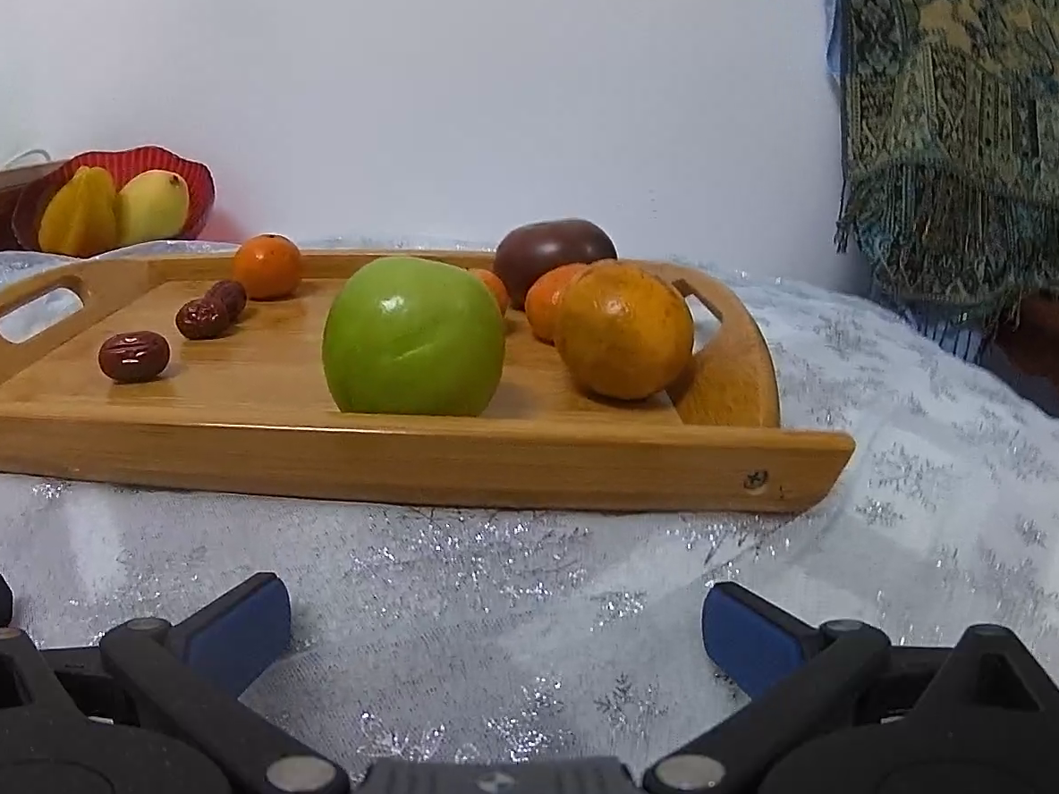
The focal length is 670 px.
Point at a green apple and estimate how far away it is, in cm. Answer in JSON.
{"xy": [414, 333], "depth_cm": 18.9}
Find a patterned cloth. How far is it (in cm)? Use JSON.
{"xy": [1010, 104], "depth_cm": 52.9}
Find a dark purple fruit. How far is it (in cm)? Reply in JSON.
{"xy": [533, 249], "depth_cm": 33.4}
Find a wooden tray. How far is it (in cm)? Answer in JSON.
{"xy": [240, 414], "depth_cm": 18.8}
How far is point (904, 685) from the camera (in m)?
0.078
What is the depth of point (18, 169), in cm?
54.9
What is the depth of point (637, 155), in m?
0.689
